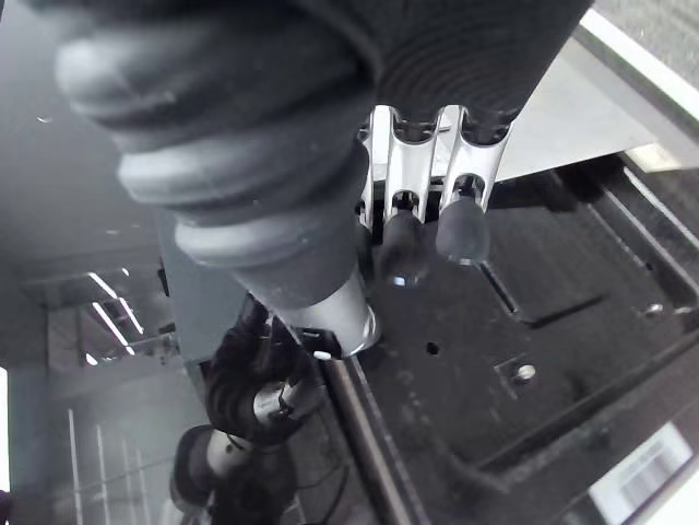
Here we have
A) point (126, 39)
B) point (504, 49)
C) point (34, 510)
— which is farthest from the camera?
point (34, 510)

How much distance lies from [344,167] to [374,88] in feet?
0.05

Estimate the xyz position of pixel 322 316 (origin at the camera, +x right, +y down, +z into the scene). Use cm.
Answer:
(-0.5, 1.1, 8.7)

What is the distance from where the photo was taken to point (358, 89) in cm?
5.7

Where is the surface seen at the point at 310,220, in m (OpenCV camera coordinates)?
(-0.006, -0.011, 0.064)

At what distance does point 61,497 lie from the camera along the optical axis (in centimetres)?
13.0

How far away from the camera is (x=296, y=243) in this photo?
0.07 metres

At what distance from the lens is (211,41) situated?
0.137ft

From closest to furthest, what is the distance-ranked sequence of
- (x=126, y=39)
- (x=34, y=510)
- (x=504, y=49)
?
1. (x=126, y=39)
2. (x=504, y=49)
3. (x=34, y=510)

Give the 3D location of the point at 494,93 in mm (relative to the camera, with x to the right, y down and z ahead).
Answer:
(33, -39, 71)

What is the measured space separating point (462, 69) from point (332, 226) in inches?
1.58

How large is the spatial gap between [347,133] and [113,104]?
36mm

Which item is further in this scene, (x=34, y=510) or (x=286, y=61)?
(x=34, y=510)

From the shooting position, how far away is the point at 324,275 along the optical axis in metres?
0.08

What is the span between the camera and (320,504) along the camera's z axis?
0.330 feet

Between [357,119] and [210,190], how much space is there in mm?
29

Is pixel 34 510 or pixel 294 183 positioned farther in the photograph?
pixel 34 510

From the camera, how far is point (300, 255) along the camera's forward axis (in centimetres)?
6.8

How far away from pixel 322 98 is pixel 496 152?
0.307ft

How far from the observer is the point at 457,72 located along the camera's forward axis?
0.07 m

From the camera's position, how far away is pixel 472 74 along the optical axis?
66 millimetres

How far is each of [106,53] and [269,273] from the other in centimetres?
4.1

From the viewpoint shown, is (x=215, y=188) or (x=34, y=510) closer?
(x=215, y=188)
